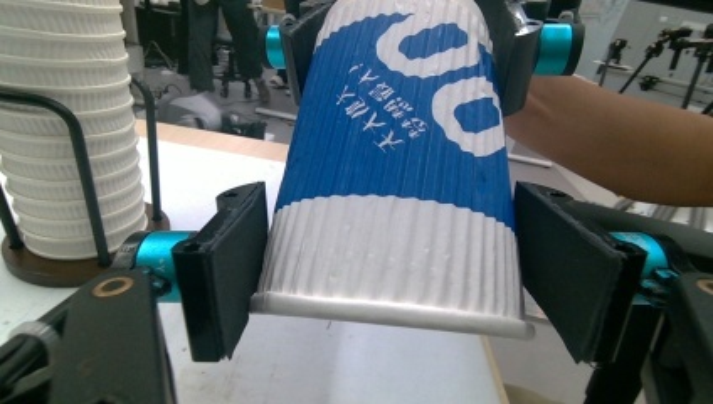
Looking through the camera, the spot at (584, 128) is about 11.1 in away.
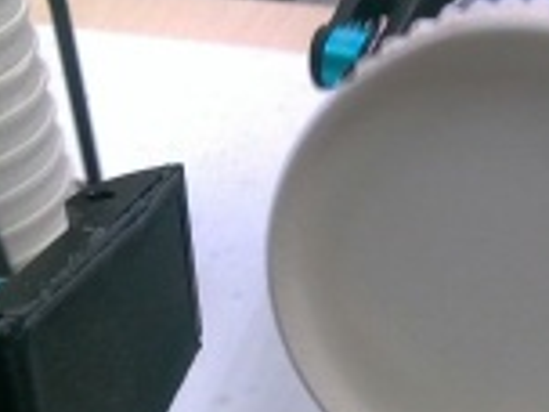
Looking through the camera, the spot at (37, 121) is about 12.3 in away.
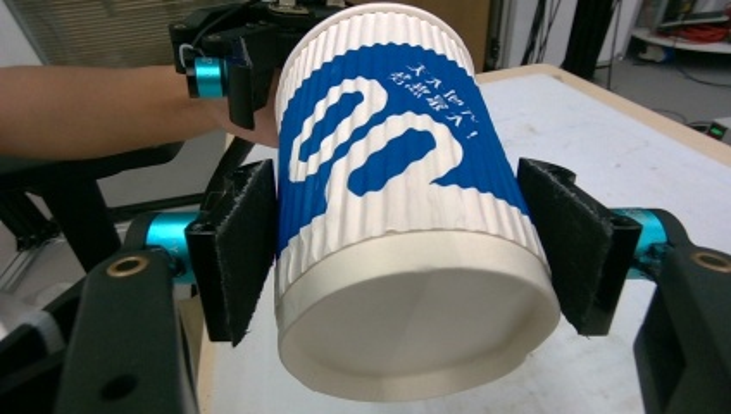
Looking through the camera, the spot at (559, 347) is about 9.5 in away.
